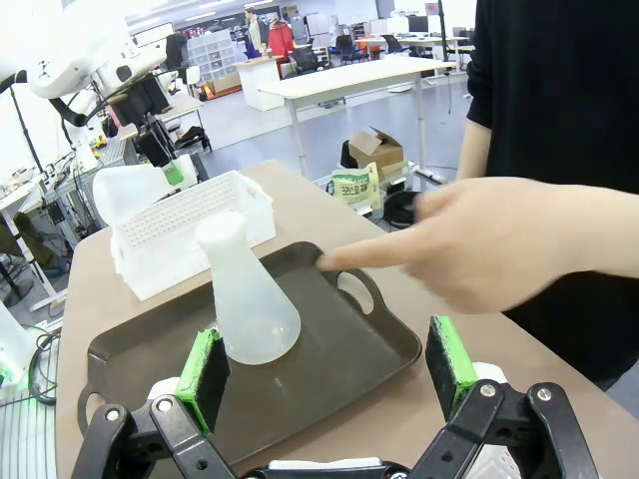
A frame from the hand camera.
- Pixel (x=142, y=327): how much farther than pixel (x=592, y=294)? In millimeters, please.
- 134 millimetres
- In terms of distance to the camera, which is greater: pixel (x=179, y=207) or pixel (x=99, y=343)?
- pixel (x=179, y=207)
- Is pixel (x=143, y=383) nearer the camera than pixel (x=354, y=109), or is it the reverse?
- pixel (x=143, y=383)
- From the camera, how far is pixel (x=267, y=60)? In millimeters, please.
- 4957 millimetres
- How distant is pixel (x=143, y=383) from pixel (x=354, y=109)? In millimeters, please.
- 4675 millimetres
